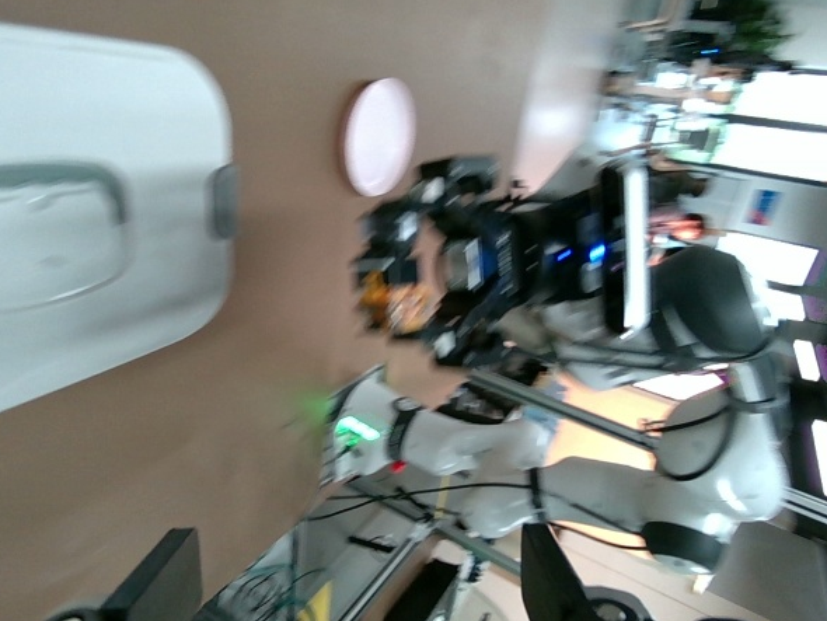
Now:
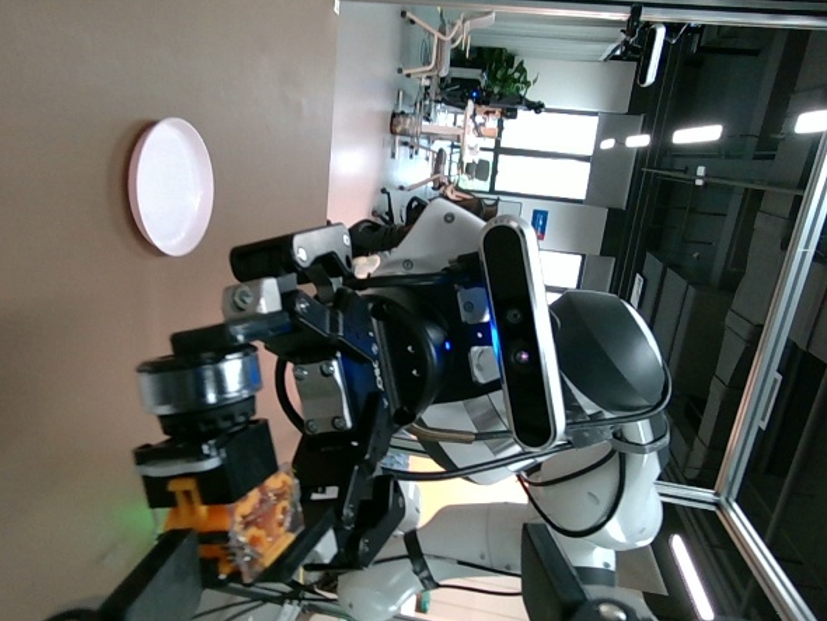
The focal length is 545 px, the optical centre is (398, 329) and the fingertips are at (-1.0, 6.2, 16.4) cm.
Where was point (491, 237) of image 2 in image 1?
[605, 175]
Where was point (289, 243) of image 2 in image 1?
[447, 164]
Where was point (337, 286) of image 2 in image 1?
[482, 200]
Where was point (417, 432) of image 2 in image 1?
[533, 323]
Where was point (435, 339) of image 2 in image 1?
[552, 250]
